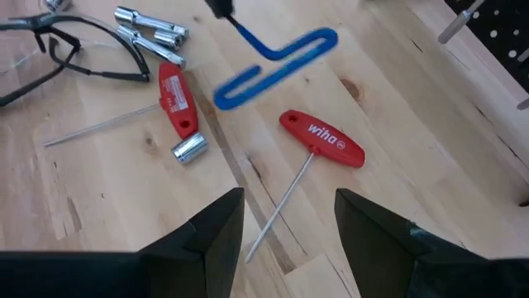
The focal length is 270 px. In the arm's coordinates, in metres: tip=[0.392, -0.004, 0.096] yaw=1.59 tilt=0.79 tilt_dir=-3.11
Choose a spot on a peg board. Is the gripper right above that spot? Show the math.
Peg board: at (498, 23)
Spot straight below the gripper: (281, 230)
Offset right in the image: about 0.191 m
Offset up in the image: about 0.169 m
Image right, in the arm's axes = (cos(yaw), sin(yaw)) = (cos(1.59), sin(1.59)) = (-0.019, 1.000)
Image up, in the arm's axes = (-sin(yaw), cos(yaw)) = (-1.000, -0.019)
Move = offset right * image right + offset up * image up = 0.191 * (-0.019, 1.000) + 0.169 * (-1.000, -0.019) = (-0.173, 0.188) m
New position = tip + move = (0.392, -0.004) + (-0.173, 0.188) = (0.219, 0.184) m
Distance to move = sqrt((-0.173)^2 + 0.188^2) = 0.255 m
Lined up (within 0.02 m)? 0.255 >= 0.02, so no
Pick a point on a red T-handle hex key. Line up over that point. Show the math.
Red T-handle hex key: at (326, 141)
Spot straight below the gripper: (281, 230)
Offset right in the image: about 0.036 m
Offset up in the image: about 0.067 m
Image right, in the arm's axes = (cos(yaw), sin(yaw)) = (cos(1.59), sin(1.59)) = (-0.019, 1.000)
Image up, in the arm's axes = (-sin(yaw), cos(yaw)) = (-1.000, -0.019)
Move = offset right * image right + offset up * image up = 0.036 * (-0.019, 1.000) + 0.067 * (-1.000, -0.019) = (-0.068, 0.035) m
New position = tip + move = (0.392, -0.004) + (-0.068, 0.035) = (0.324, 0.031) m
Distance to move = sqrt((-0.068)^2 + 0.035^2) = 0.076 m
Lined up before the move (within 0.02 m)? 0.076 >= 0.02, so no
